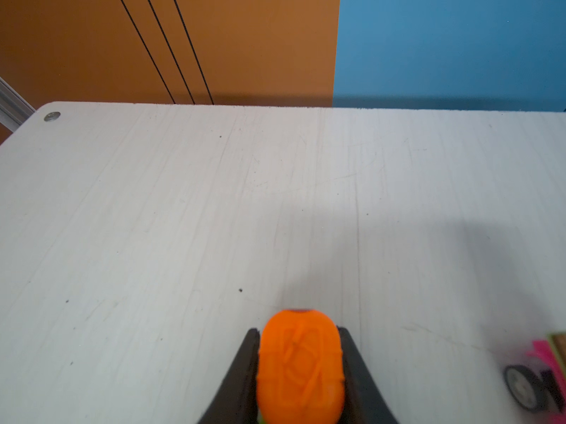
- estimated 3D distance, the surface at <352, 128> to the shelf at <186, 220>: 122 millimeters
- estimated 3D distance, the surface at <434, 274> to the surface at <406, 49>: 291 millimeters
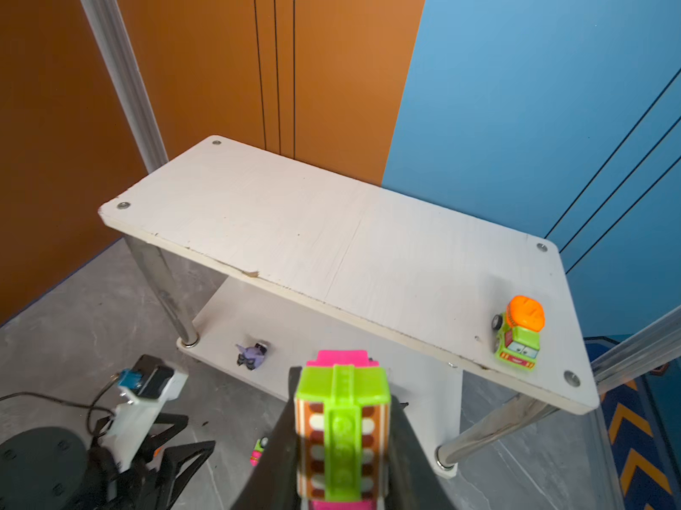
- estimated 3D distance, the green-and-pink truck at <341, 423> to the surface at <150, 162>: 924 millimeters
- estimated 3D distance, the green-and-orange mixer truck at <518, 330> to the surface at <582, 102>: 356 millimeters
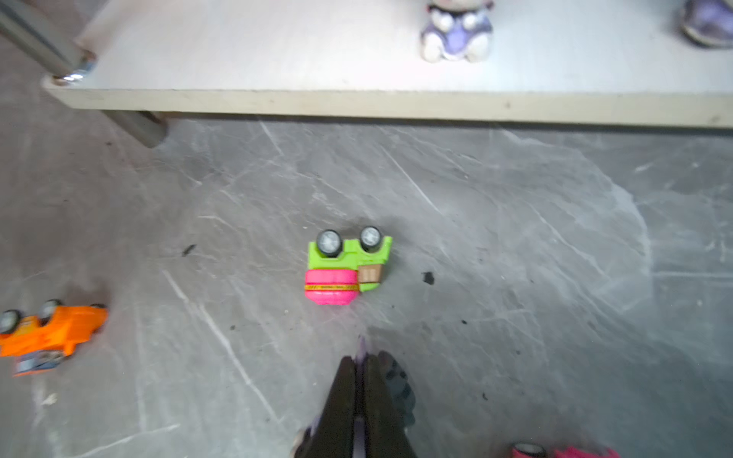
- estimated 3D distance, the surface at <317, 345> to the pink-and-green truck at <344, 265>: 48 millimeters
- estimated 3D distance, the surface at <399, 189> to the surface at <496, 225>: 65 millimeters
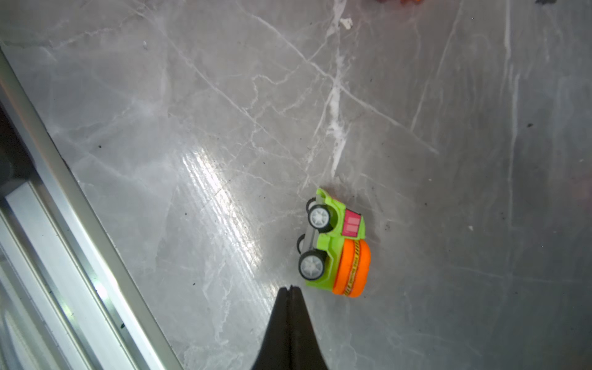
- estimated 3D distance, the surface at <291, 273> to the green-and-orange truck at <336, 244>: 43 millimeters
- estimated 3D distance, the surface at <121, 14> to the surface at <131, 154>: 84 millimeters
